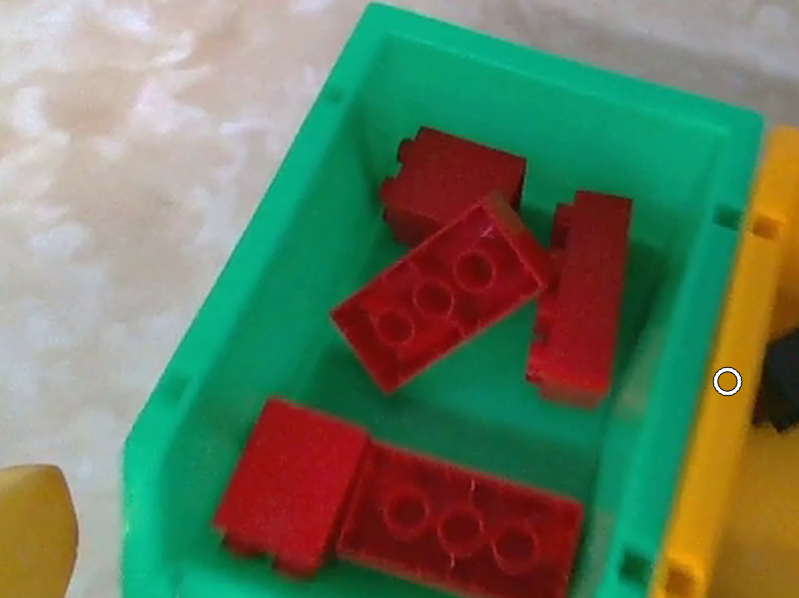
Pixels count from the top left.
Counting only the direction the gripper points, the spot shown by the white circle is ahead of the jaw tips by 8 cm.
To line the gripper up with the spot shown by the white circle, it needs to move 6 cm to the right.
